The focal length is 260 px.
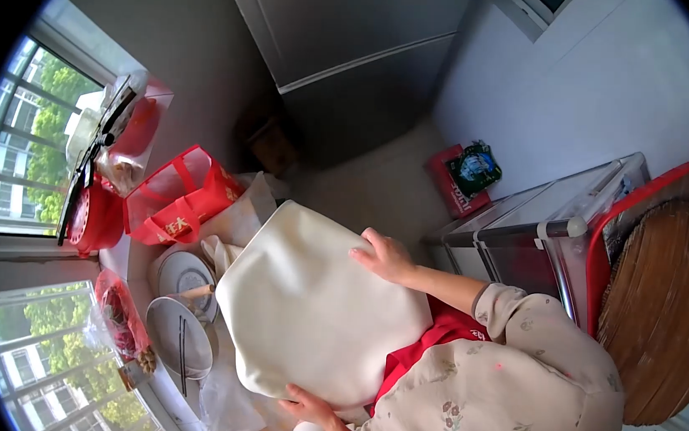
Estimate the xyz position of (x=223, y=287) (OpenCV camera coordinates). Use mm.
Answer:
(-225, 126, 423)

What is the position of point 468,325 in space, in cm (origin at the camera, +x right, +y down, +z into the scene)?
(25.0, 21.9, 43.9)

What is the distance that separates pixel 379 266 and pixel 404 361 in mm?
190

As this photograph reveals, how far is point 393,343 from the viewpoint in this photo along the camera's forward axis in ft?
1.464

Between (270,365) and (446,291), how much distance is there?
0.356 meters

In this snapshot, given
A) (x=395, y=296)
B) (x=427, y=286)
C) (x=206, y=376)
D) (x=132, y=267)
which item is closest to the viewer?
(x=427, y=286)

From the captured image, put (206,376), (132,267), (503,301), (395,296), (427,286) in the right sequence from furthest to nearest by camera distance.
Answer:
(132,267) → (206,376) → (395,296) → (427,286) → (503,301)

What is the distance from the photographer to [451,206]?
1262 mm

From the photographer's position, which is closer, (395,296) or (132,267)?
(395,296)

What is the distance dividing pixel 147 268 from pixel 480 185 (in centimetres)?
144.7

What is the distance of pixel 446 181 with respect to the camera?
1.249 m

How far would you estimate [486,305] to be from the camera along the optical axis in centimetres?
32.6

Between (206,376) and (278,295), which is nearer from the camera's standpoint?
(278,295)

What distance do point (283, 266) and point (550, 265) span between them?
1.684 feet

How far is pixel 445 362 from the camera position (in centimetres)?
25.8

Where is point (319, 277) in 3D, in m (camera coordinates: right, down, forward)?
(-0.046, 0.111, 0.450)

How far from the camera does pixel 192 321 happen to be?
1.879 ft

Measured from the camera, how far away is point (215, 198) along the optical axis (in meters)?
0.564

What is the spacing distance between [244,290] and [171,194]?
45.4cm

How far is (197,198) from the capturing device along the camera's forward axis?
51.9cm

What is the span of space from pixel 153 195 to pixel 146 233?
13.0 cm

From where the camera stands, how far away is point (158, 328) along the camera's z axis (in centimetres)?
55.8
